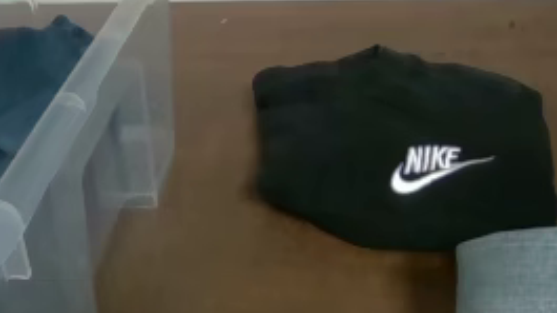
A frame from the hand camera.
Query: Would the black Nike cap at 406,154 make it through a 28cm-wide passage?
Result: Yes
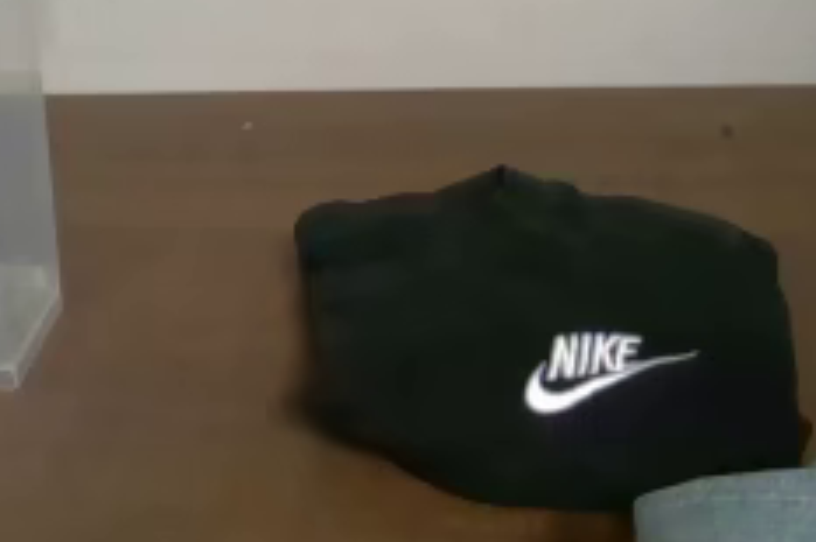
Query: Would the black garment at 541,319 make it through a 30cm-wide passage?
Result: Yes
